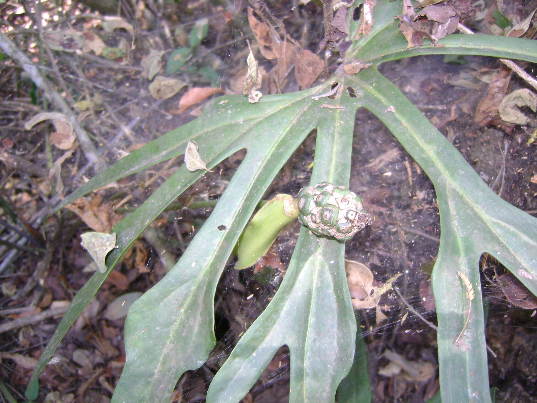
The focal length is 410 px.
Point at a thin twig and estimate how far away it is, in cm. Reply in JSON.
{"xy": [414, 310], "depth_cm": 36.5}
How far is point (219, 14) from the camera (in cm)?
54.9
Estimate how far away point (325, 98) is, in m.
0.388
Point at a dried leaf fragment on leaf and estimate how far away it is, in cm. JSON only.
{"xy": [252, 80], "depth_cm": 36.4}
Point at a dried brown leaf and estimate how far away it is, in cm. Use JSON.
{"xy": [263, 35], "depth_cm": 46.2}
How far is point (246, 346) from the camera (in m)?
0.317
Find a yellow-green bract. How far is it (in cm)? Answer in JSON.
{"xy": [264, 229], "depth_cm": 36.5}
